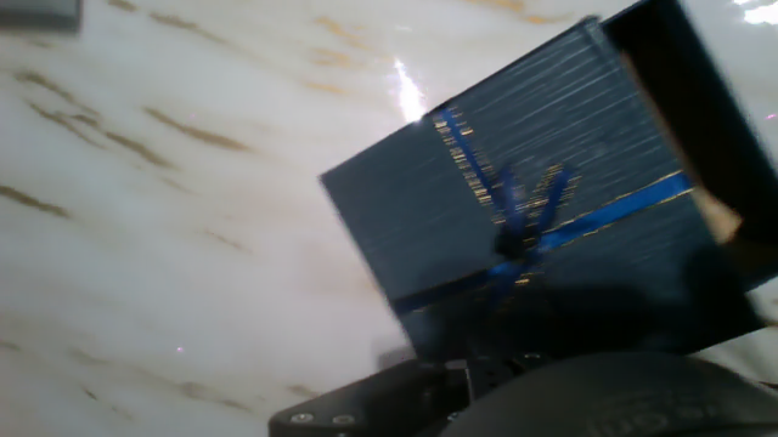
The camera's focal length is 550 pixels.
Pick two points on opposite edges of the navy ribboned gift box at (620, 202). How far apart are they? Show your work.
Real size ≈ 18.8 cm
Edge pixels: (403, 324), (749, 130)
Size in the image = √((749 − 403)² + (324 − 130)²) = 397 px
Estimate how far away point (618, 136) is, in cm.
23.5
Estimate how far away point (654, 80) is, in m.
0.315
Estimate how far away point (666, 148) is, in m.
0.231
